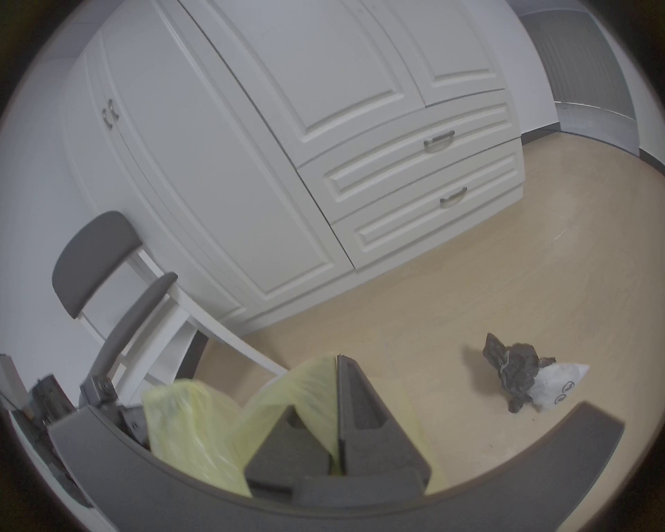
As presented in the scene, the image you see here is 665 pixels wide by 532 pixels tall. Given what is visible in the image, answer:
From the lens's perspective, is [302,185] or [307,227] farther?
[307,227]

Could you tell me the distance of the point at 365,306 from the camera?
1.885ft

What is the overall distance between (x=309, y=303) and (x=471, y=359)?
0.55 meters

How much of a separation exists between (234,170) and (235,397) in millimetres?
743

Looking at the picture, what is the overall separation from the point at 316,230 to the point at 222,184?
299 millimetres

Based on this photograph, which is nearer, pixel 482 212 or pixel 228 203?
pixel 228 203

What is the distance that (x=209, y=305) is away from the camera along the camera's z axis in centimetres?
64.6

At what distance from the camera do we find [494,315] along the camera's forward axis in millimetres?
329

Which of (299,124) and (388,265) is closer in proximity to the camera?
(299,124)

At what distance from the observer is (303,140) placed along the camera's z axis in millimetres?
389

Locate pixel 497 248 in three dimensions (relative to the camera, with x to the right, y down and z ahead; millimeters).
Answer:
(525, -59, 445)

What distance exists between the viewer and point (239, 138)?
365 millimetres

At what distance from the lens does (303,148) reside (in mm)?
399

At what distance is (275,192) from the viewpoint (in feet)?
1.48

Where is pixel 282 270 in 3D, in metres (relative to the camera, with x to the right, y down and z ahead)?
(-0.166, 0.013, 0.589)

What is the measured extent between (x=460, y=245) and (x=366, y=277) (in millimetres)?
356

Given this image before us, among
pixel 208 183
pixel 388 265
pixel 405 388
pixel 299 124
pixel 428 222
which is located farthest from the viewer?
pixel 388 265

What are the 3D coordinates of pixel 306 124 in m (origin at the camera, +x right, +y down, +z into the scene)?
(-0.064, -0.348, 0.368)

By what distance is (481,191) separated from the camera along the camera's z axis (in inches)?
18.96

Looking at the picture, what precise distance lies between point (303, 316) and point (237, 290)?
27.1 cm

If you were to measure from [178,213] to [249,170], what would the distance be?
27.8cm

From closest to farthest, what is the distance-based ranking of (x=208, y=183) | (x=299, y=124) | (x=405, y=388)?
(x=405, y=388) < (x=299, y=124) < (x=208, y=183)

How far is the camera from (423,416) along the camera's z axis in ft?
0.88
